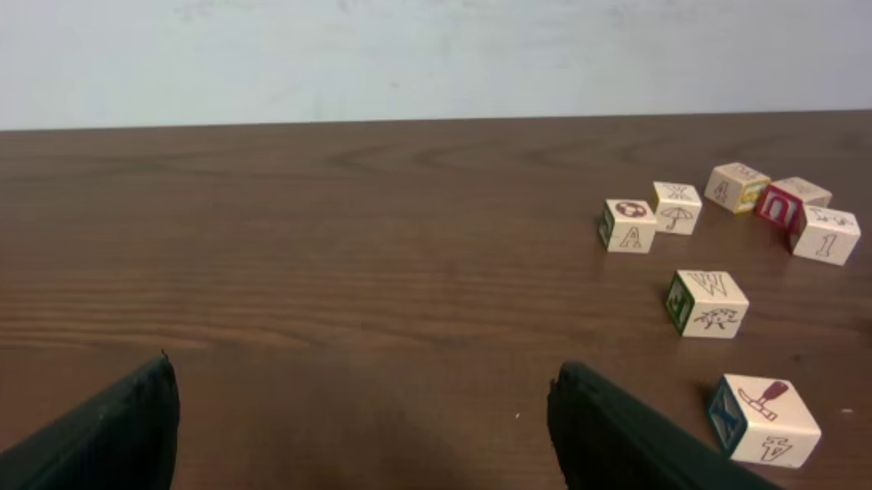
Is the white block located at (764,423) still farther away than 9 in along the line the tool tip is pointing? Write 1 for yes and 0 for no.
0
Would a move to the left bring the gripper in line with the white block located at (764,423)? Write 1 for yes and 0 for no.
0
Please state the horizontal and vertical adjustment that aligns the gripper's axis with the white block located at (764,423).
7.2 in to the right / 4.8 in down
